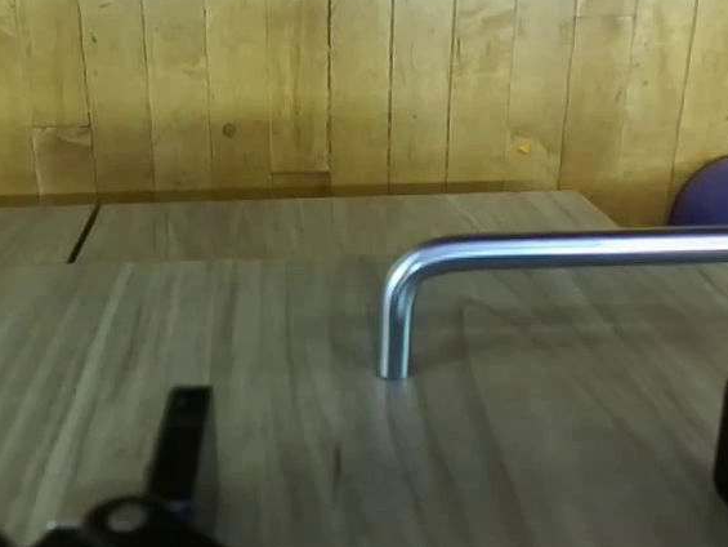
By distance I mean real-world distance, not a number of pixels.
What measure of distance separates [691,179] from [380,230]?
14.53 inches

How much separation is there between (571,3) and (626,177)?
17.9 centimetres

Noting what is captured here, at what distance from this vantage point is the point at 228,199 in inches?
35.65

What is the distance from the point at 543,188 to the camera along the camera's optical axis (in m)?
0.943

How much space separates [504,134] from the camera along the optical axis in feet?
3.006

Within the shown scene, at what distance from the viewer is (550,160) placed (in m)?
0.932

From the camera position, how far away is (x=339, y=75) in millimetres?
876

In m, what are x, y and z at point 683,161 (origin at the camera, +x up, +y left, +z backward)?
(0.107, -0.308, -0.952)

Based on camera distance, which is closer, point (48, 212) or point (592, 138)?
point (48, 212)

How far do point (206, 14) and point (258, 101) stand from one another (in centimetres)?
8.8

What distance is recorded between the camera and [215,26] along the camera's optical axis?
84.7cm

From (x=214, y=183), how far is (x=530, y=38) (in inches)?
12.55

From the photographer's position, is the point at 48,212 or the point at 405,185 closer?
the point at 48,212

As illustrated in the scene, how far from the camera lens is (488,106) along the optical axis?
90.3 centimetres

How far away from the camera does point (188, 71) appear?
2.815ft

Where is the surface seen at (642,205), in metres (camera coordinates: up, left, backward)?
(0.066, -0.273, -0.966)

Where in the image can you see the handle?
[632, 249]
